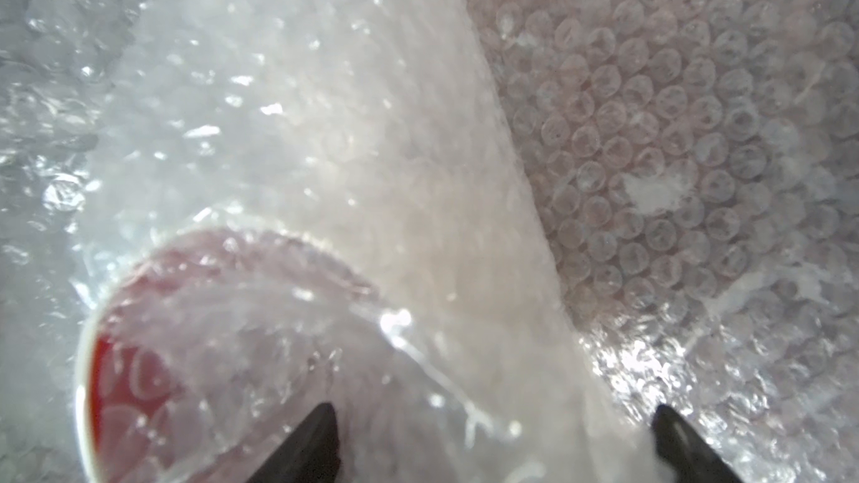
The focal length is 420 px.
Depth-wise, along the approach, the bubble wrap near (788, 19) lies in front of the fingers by 0.068 m.
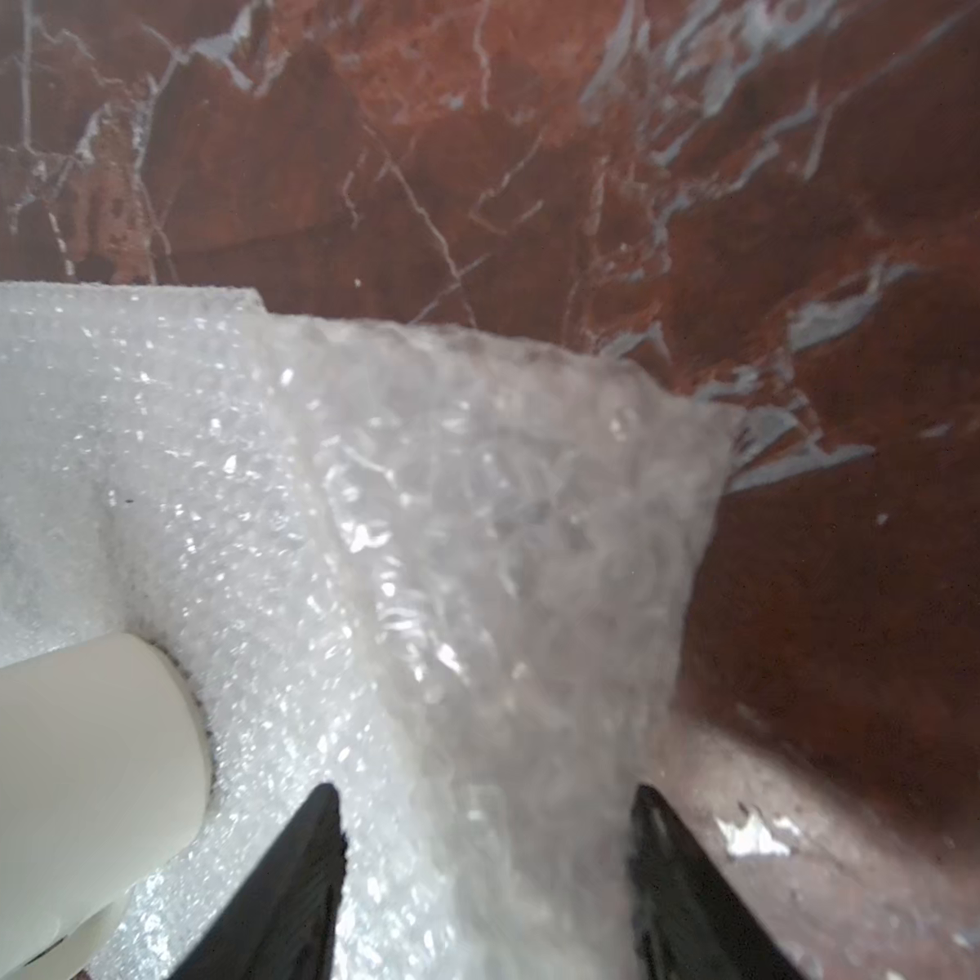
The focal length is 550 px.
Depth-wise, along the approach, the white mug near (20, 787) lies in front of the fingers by 0.042 m.
